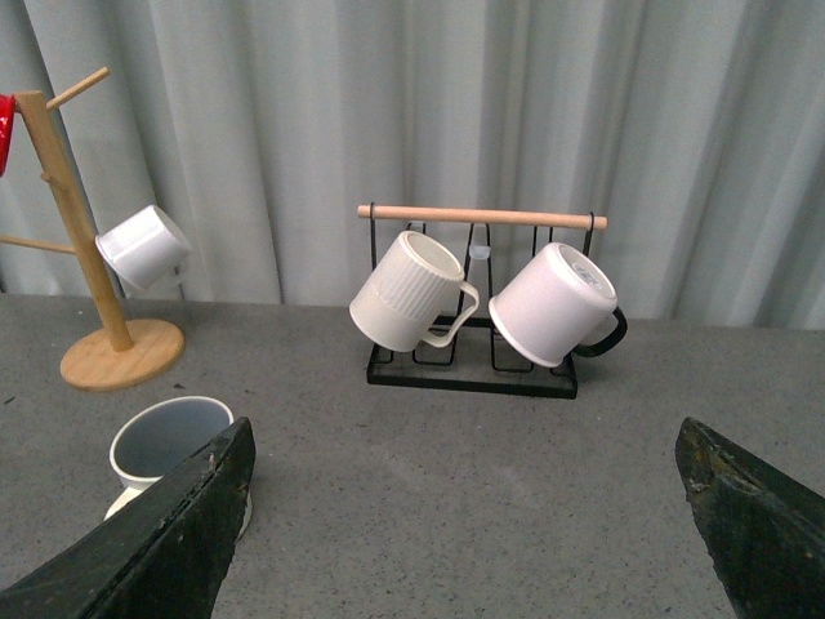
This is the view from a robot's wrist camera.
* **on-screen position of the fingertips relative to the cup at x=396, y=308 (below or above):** Below.
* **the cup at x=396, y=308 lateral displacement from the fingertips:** Left 1 inch.
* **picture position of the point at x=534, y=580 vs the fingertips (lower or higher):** Lower.
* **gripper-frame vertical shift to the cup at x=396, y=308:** Move the gripper 7 inches down.
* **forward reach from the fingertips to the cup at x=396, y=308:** 14 inches.
